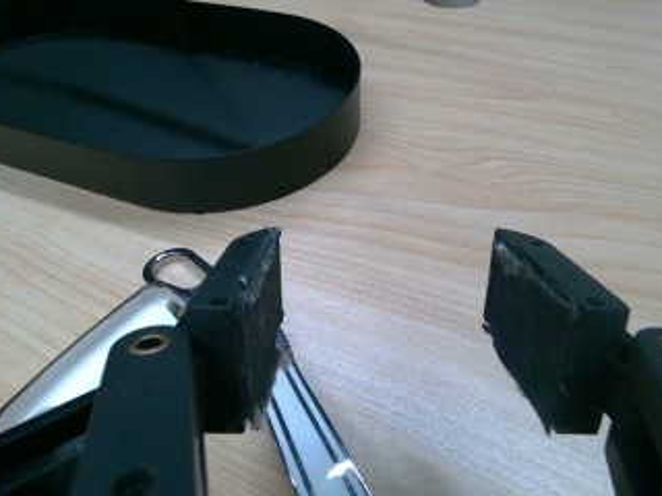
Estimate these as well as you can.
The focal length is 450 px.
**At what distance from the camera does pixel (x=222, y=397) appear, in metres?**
0.074 metres.

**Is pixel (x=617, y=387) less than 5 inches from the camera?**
Yes.

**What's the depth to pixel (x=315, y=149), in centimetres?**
20.5 centimetres.

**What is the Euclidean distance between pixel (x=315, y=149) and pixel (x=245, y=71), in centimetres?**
12.5 centimetres.

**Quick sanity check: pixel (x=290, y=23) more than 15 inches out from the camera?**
No.

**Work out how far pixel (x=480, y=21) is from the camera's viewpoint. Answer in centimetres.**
34.8 centimetres.

